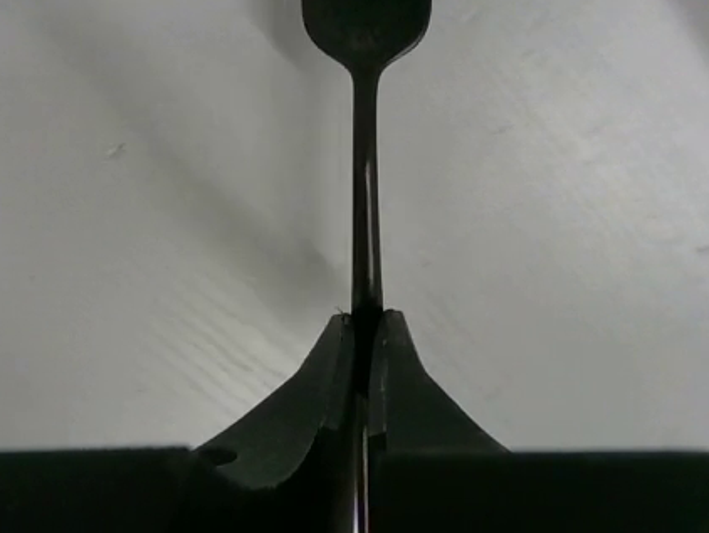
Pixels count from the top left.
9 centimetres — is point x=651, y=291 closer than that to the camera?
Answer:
No.
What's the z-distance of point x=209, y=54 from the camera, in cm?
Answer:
About 16.3 centimetres from the camera.
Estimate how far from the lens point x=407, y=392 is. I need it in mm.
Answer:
97 millimetres or so.
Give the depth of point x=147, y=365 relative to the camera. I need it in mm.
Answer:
Maybe 184 millimetres.
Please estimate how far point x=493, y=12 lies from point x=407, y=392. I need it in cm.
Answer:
Close to 10.7 centimetres.
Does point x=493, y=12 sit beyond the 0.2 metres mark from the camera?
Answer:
No.
